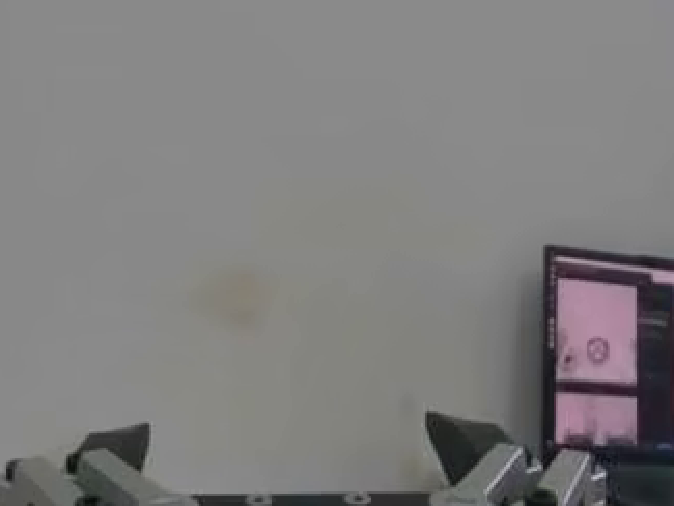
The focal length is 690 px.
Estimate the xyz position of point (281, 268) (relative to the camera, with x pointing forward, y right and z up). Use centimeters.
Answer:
(73.1, -6.1, -1.7)

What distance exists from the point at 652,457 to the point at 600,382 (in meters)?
0.102

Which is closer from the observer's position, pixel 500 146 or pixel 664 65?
pixel 500 146

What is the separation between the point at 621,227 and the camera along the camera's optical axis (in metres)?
0.873

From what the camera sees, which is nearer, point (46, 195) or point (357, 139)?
point (46, 195)

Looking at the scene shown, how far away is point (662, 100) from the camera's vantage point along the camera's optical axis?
0.900 m

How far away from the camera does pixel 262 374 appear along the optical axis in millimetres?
720

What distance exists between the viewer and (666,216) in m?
0.896

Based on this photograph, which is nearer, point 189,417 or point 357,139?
point 189,417

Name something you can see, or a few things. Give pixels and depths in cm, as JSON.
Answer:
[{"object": "laptop", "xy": [672, 368], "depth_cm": 83.6}]

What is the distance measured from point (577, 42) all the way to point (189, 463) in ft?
2.172

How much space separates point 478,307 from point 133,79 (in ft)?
1.491

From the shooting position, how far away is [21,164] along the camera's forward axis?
2.129 ft

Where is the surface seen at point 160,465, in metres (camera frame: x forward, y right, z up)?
(0.681, -0.180, -0.217)

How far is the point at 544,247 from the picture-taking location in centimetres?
80.9

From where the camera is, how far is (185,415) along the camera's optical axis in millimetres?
692

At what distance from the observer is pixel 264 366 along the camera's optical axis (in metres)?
0.721

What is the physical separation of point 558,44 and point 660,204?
0.235 meters
